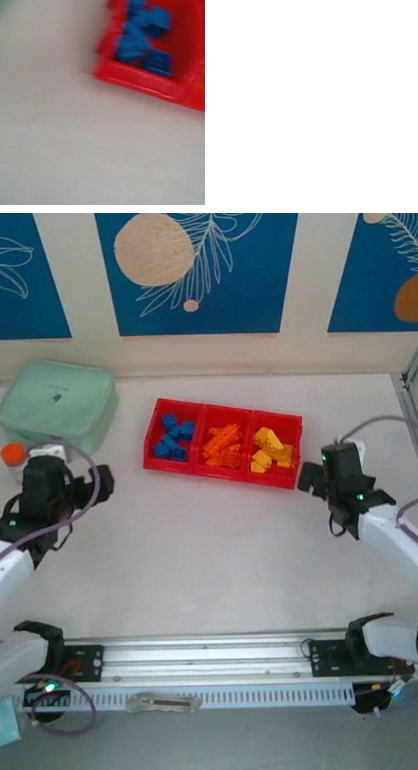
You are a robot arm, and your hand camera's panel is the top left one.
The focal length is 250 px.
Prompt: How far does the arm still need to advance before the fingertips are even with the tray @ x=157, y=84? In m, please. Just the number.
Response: 0.205

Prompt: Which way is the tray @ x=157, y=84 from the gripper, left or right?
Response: right

